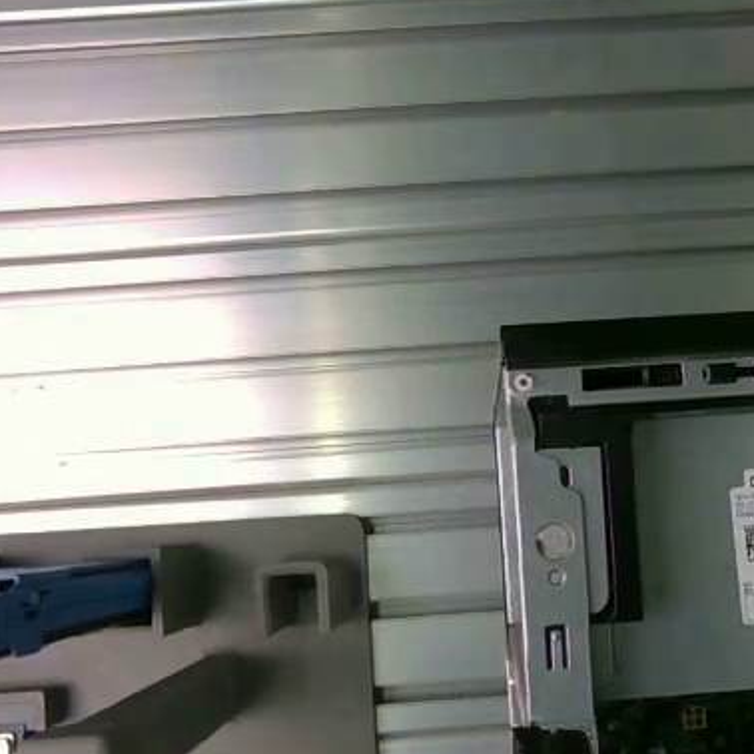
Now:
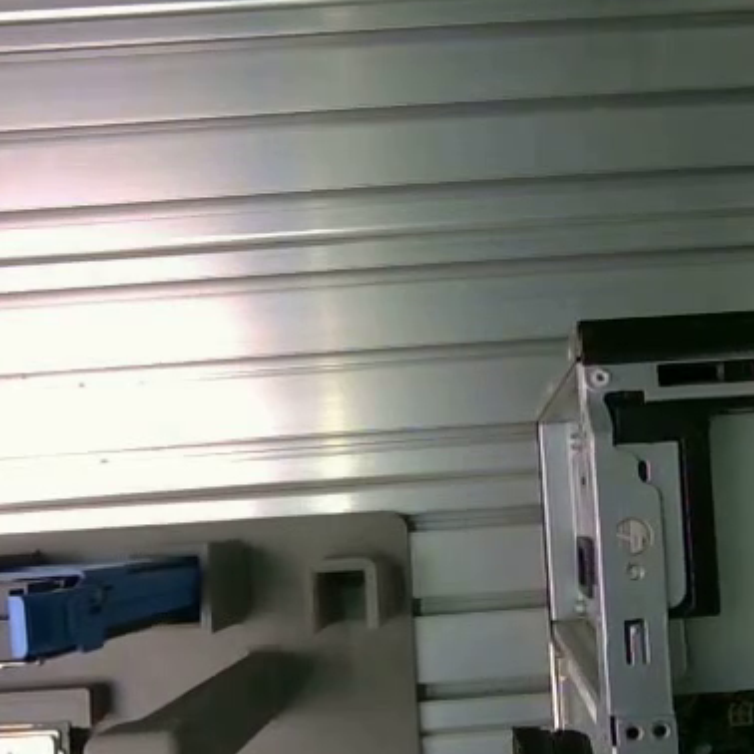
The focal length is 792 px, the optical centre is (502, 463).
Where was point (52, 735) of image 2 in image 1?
[7, 738]
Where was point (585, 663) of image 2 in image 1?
[519, 667]
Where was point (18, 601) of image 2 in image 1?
out of view
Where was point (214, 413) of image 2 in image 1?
[172, 416]
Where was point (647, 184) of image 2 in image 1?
[606, 186]
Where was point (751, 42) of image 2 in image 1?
[710, 44]
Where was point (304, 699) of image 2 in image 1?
[260, 701]
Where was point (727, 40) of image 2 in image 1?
[686, 42]
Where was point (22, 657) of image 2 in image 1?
out of view
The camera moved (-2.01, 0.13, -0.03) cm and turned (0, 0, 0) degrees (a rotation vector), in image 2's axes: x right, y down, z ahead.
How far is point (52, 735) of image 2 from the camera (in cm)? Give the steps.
In image 1: (7, 738)
Lens distortion: too large to triangulate
Estimated depth ≈ 34.5 cm
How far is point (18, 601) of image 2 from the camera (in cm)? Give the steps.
In image 1: out of view, so can't triangulate
Estimated depth ≈ 20.5 cm
